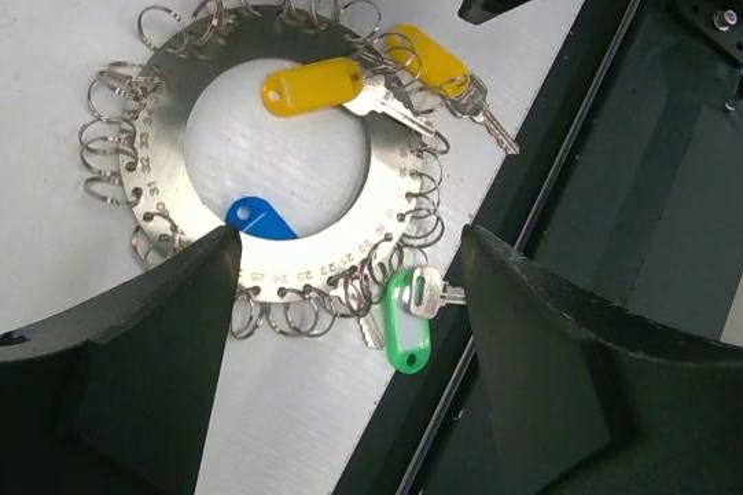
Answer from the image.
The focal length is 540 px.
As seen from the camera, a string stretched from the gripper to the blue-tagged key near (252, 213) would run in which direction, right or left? left
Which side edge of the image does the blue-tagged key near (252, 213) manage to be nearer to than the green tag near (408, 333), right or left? left
